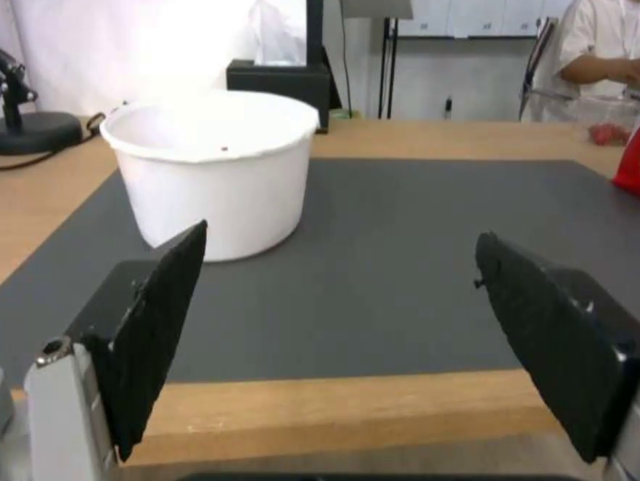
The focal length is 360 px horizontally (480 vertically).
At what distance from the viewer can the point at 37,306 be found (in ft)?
0.93

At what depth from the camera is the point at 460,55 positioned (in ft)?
10.71

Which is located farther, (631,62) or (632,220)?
(631,62)

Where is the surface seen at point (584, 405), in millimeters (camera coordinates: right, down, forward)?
(59, 27, 79)

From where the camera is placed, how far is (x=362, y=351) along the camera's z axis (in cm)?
26.9

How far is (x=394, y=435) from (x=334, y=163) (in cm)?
39.2

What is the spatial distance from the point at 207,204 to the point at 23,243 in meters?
0.21

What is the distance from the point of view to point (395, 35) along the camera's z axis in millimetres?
2090

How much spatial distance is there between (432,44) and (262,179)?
3.32m

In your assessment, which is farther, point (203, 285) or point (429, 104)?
point (429, 104)

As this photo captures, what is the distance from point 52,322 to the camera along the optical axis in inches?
10.60

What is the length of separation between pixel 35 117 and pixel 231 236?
1.844 feet

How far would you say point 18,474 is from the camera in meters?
0.07

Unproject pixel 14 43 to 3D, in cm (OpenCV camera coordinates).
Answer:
(-61.5, -29.7, 69.7)

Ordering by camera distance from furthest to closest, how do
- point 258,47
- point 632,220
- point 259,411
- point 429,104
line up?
point 429,104 > point 258,47 > point 632,220 > point 259,411

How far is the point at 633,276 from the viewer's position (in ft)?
1.18

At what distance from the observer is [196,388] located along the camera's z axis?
0.768ft

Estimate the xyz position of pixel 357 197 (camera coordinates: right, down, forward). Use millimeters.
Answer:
(51, -43, 480)

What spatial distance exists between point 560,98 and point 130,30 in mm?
2085

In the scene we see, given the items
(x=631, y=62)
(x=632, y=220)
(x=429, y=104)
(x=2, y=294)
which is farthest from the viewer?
(x=429, y=104)

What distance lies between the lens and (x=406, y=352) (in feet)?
0.89

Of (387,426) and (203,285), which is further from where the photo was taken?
(203,285)

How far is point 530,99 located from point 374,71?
1.34 meters
